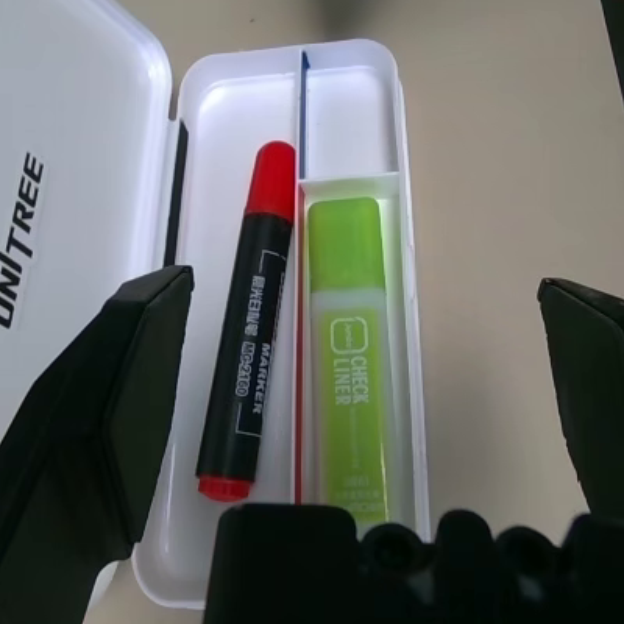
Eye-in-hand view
Q1. narrower than 30 millimetres, the red marker? (yes/no)
A1. yes

Q2. The lime-green highlighter to the red marker, how far?
A2. 36 millimetres

Q3. Where along the depth axis is the red marker, counting from the camera?
A3. 200 millimetres

Q4. What is the length of the red marker at its widest or tallest, whichever is longer?
A4. 126 millimetres

